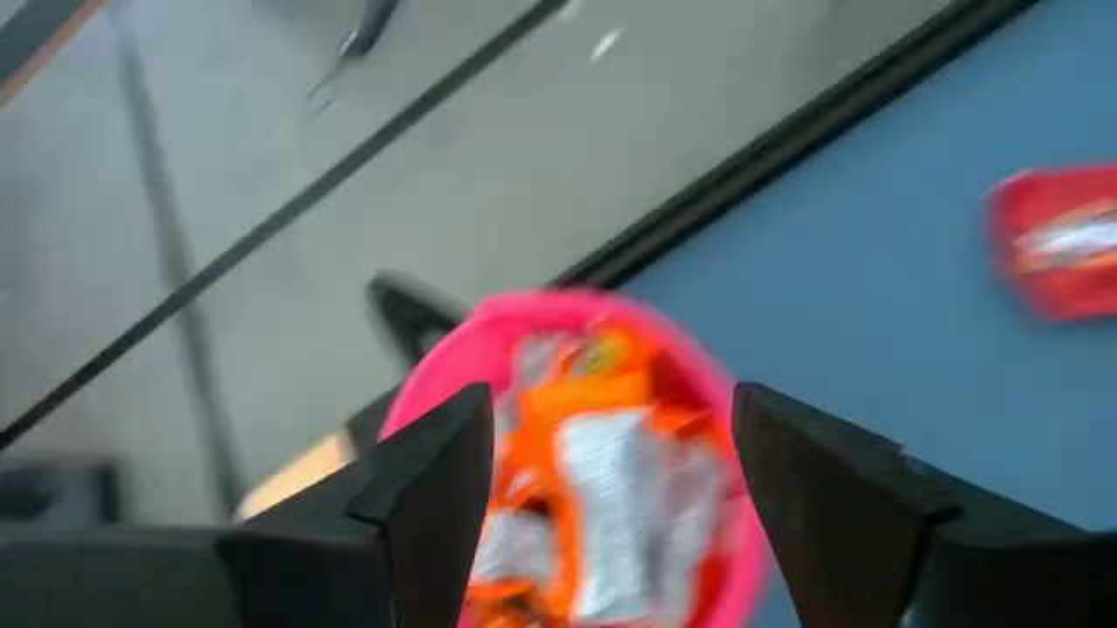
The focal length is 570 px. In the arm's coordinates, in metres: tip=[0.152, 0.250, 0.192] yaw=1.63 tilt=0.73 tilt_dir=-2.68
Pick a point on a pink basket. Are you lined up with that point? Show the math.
Pink basket: at (472, 356)
Going straight down, the gripper lands at: (682, 454)
Error right in the image ~ -0.085 m
Error up in the image ~ 0.042 m
Image right, in the arm's axes = (cos(yaw), sin(yaw)) = (cos(1.63), sin(1.63)) = (-0.059, 0.998)
Image up, in the arm's axes = (-sin(yaw), cos(yaw)) = (-0.998, -0.059)
Move = error right * image right + error up * image up = -0.085 * (-0.059, 0.998) + 0.042 * (-0.998, -0.059) = (-0.037, -0.087) m
Goal = tip + move = (0.152, 0.250) + (-0.037, -0.087) = (0.115, 0.163) m
Distance to move = sqrt((-0.037)**2 + (-0.087)**2) = 0.095 m
Lined up (within 0.02 m)? 0.095 >= 0.02, so no
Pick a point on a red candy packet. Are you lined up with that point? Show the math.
Red candy packet: at (1053, 203)
Going straight down, the gripper lands at: (682, 454)
Error right in the image ~ 0.163 m
Error up in the image ~ 0.115 m
Image right, in the arm's axes = (cos(yaw), sin(yaw)) = (cos(1.63), sin(1.63)) = (-0.059, 0.998)
Image up, in the arm's axes = (-sin(yaw), cos(yaw)) = (-0.998, -0.059)
Move = error right * image right + error up * image up = 0.163 * (-0.059, 0.998) + 0.115 * (-0.998, -0.059) = (-0.124, 0.156) m
Goal = tip + move = (0.152, 0.250) + (-0.124, 0.156) = (0.028, 0.406) m
Distance to move = sqrt((-0.124)**2 + 0.156**2) = 0.199 m
Lined up (within 0.02 m)? 0.199 >= 0.02, so no
